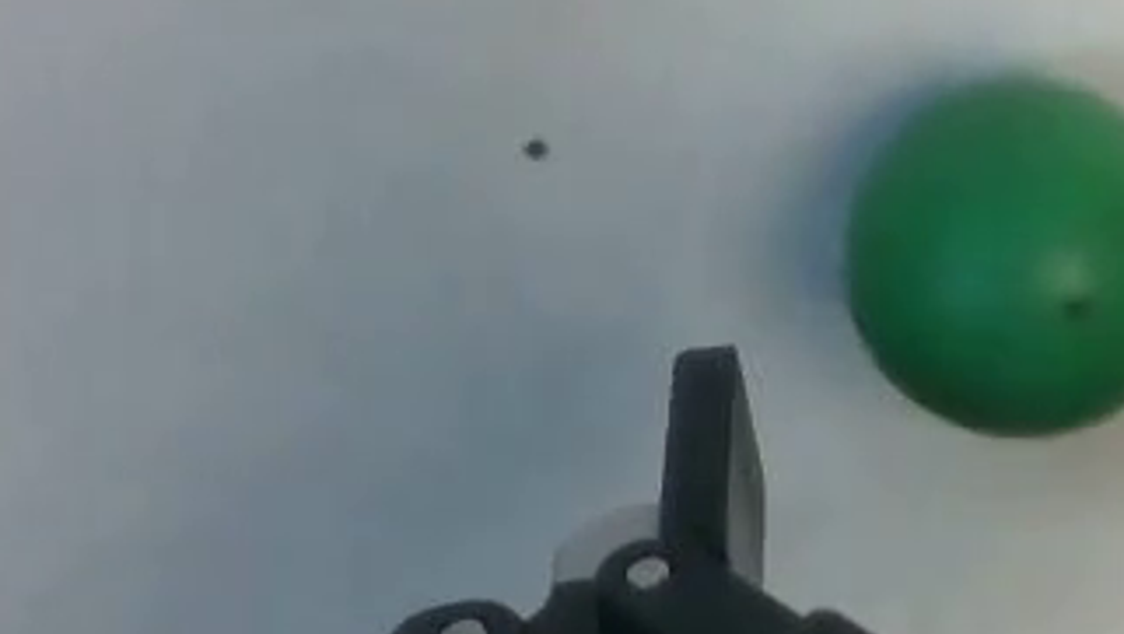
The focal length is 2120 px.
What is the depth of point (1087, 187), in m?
0.241
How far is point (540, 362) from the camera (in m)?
0.295
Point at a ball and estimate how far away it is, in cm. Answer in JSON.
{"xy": [1024, 257], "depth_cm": 24.1}
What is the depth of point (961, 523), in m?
0.313
